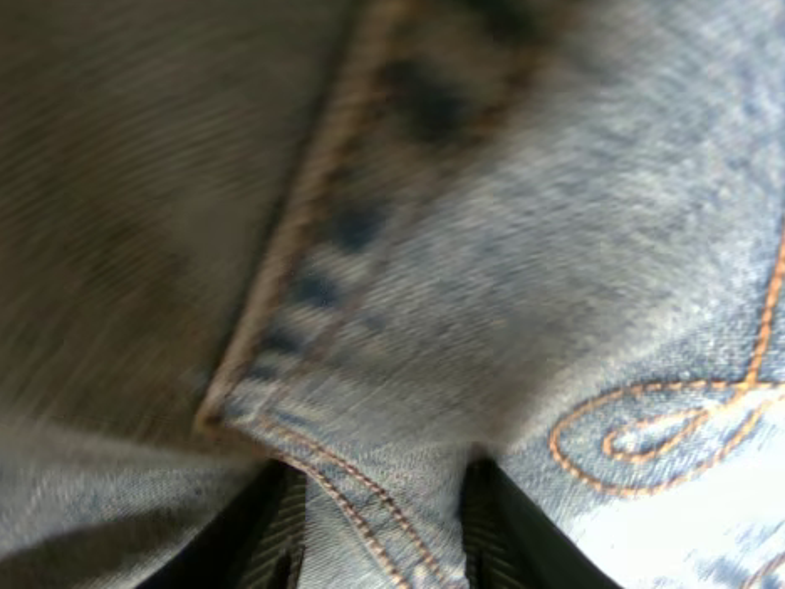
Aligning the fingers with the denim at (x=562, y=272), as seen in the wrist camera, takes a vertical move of 0.040m up.
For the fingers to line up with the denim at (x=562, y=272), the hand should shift 0.025m right.
